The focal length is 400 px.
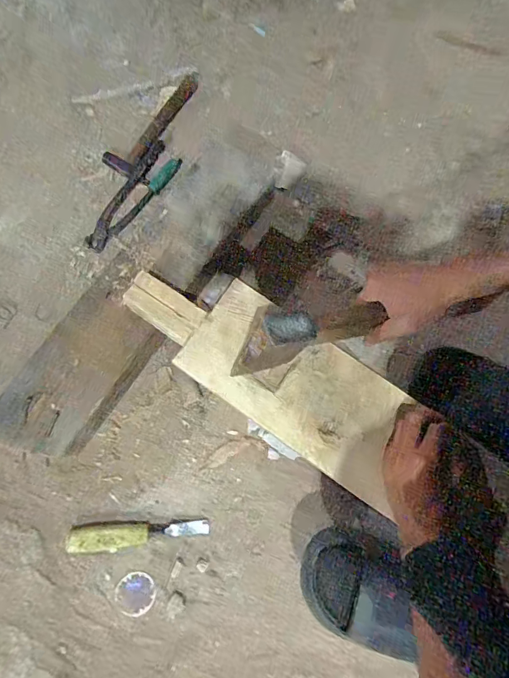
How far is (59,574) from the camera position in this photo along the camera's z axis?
0.533m

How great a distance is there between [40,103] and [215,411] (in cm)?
64.3

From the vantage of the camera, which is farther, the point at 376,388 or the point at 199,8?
the point at 199,8

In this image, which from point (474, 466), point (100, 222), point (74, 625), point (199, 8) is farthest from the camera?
point (199, 8)

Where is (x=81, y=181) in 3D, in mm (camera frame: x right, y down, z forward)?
(-296, -269, 674)

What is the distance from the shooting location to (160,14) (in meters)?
0.764

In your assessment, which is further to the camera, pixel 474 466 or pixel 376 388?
pixel 376 388

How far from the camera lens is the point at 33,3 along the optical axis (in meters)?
0.747

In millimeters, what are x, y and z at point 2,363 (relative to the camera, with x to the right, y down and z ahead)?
(-380, 37, 596)

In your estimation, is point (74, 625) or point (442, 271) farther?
point (442, 271)

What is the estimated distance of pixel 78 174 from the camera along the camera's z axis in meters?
0.677

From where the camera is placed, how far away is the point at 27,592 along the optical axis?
0.523 metres

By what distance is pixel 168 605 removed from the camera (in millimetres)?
537

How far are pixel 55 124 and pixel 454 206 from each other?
707 mm

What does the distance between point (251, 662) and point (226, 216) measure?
24.75 inches

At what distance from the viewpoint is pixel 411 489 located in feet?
1.422

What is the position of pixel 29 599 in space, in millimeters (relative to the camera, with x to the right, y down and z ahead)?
(-297, 344, 522)

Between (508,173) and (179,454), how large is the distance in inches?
28.55

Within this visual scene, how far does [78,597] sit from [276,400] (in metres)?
0.381

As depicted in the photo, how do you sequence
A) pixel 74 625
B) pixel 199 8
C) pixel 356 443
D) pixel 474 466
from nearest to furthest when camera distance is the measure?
pixel 474 466 → pixel 356 443 → pixel 74 625 → pixel 199 8

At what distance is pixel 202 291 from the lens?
0.632 metres

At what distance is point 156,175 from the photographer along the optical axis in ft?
2.199

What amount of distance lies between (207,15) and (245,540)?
0.944 meters
